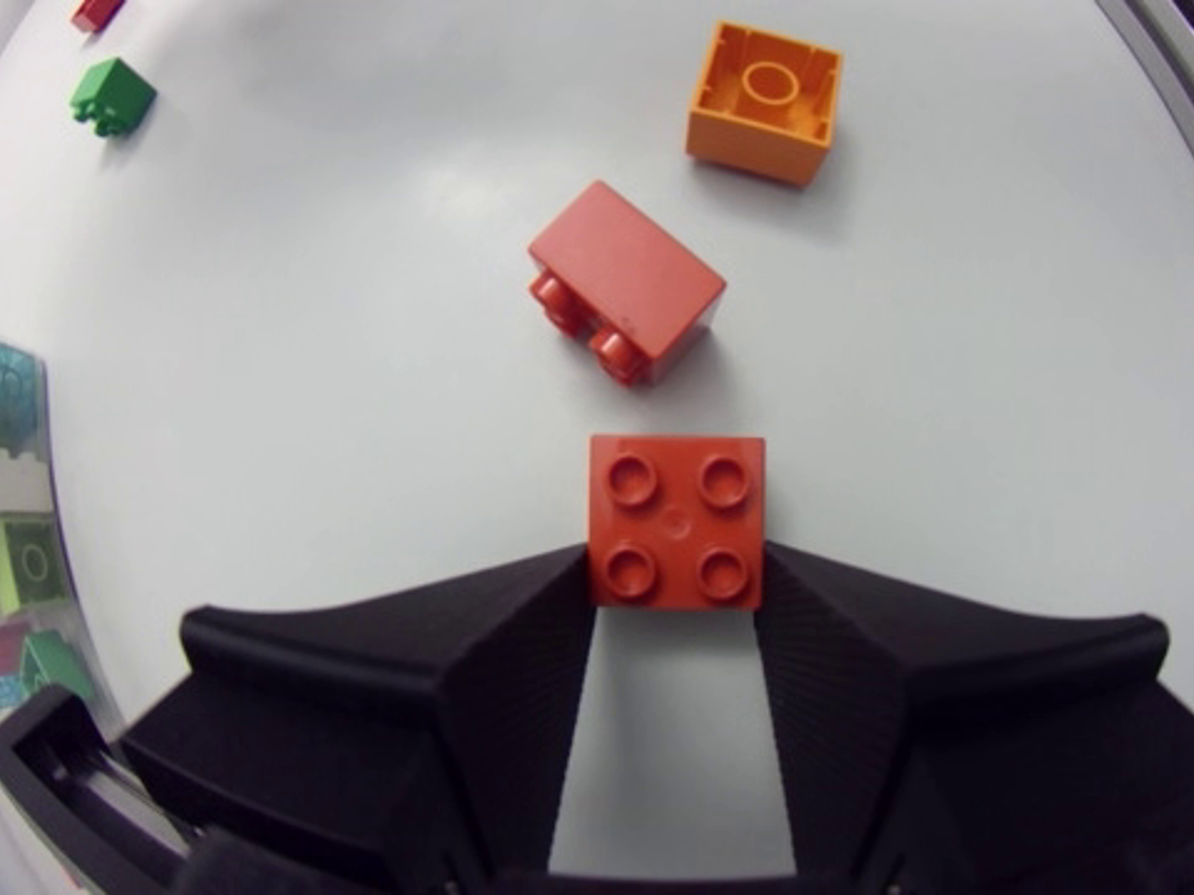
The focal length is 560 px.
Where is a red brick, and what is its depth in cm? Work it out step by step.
Position in the image: (677, 520)
Opposite edges: (588, 523), (762, 523)
Size in the image = 762 - 588 = 174 px
True size ≈ 3.2 cm
Depth = focal length · true size / size in the image = 560 · 3.2 / 174 = 10.3 cm
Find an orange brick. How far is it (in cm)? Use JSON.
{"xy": [767, 100], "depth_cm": 11.3}
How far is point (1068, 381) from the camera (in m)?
0.13
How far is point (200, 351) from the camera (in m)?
0.12
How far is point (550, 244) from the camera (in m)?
0.10
